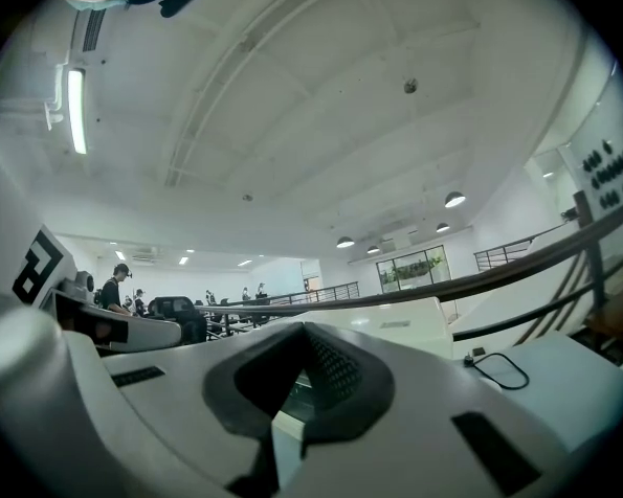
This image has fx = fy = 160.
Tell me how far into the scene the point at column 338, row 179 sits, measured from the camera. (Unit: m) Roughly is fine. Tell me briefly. It's roughly 3.4 metres from the lens.
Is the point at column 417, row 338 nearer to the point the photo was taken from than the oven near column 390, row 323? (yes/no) yes
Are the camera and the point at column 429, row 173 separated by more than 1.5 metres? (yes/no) yes
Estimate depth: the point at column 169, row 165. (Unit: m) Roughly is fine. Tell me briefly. Its depth is about 1.9 metres.
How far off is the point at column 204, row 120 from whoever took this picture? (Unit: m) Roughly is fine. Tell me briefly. Roughly 1.5 metres.
